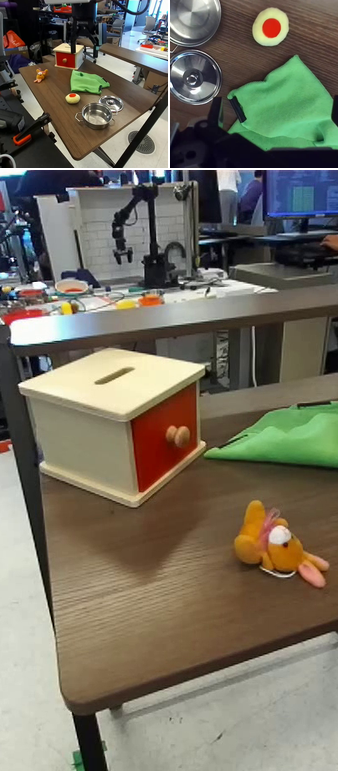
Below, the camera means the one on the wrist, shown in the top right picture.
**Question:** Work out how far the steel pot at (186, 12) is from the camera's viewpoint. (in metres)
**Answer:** 0.304 metres.

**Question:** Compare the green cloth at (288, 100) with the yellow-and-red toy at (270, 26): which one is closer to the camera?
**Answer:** The yellow-and-red toy.

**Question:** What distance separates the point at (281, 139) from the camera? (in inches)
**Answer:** 14.3 inches.

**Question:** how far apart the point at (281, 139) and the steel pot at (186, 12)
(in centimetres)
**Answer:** 26.5 centimetres.

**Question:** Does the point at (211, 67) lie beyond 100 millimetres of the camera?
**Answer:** Yes.

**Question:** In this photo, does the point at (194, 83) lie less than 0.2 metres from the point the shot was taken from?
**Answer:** No.

